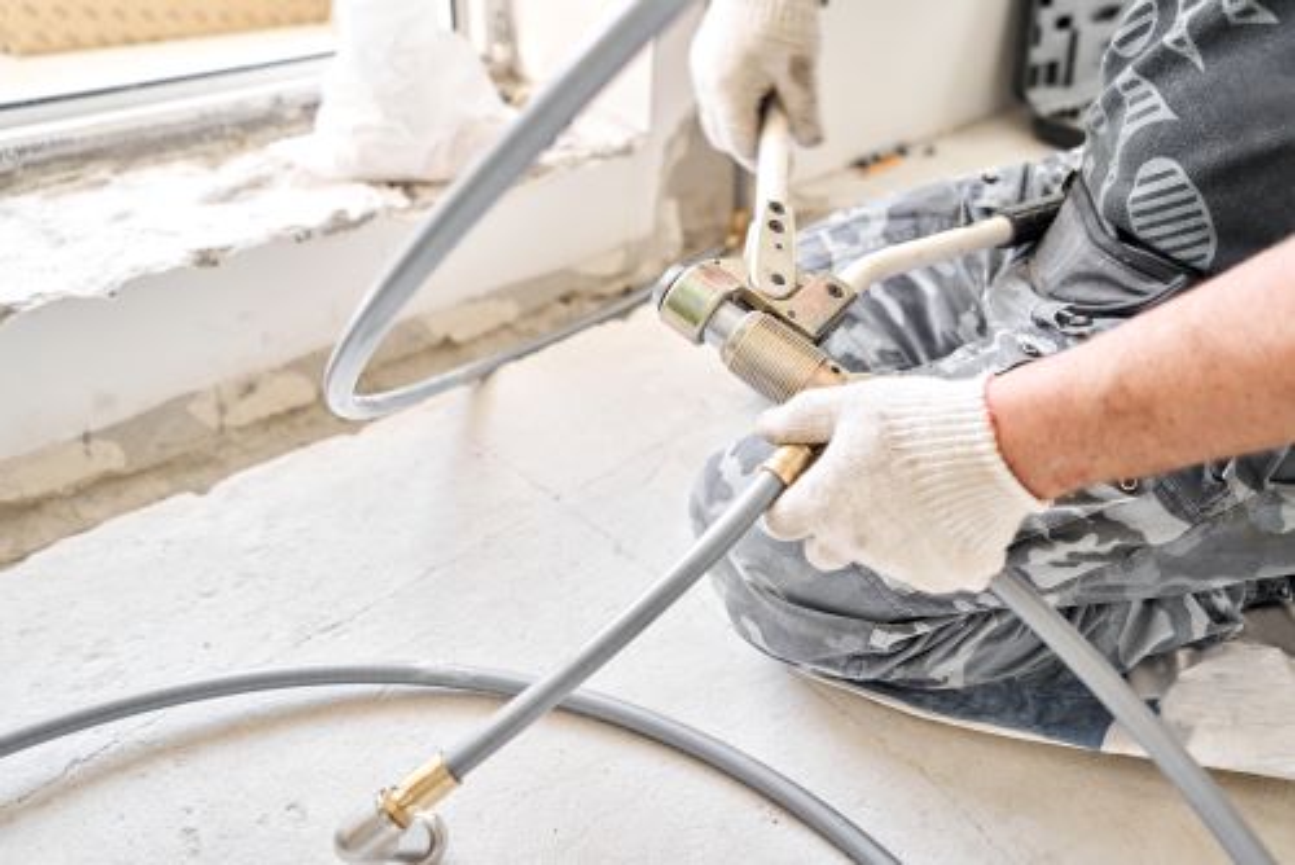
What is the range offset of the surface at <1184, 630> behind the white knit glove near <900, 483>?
0.212 m
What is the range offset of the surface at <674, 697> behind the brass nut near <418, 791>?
0.213 m
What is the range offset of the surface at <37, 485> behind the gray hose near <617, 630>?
0.382 m
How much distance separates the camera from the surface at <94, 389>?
1.111 m
